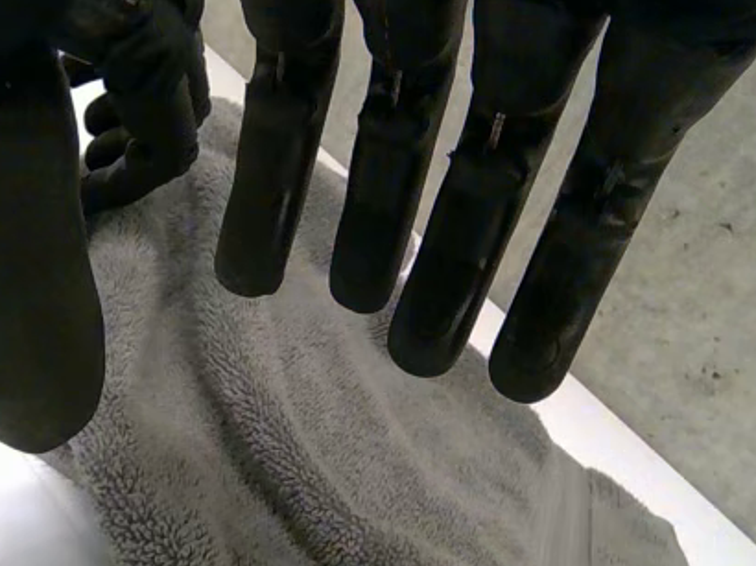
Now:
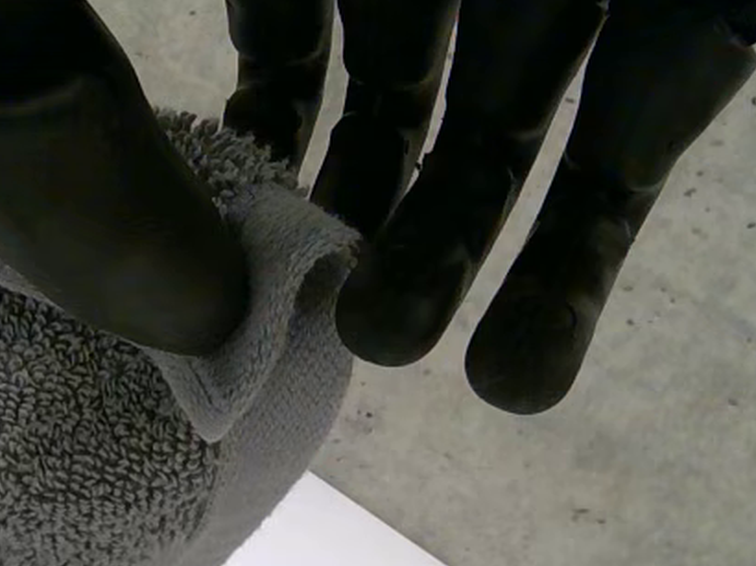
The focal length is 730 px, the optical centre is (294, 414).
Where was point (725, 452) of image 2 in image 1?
out of view
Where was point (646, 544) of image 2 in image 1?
out of view
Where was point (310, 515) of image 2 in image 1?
[639, 476]
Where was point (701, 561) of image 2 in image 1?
out of view
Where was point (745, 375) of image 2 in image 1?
out of view
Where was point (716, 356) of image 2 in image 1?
out of view
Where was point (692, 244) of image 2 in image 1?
out of view
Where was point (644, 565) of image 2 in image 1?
out of view
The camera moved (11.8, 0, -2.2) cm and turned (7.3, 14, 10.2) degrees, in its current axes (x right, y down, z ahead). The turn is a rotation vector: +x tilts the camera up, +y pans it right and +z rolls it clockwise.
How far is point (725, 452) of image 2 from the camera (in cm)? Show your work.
Match in image 1: out of view, so can't triangulate
Depth by eye ≈ 57.3 cm
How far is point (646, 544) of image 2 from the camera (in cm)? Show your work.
Match in image 1: out of view, so can't triangulate
Depth by eye ≈ 60.1 cm
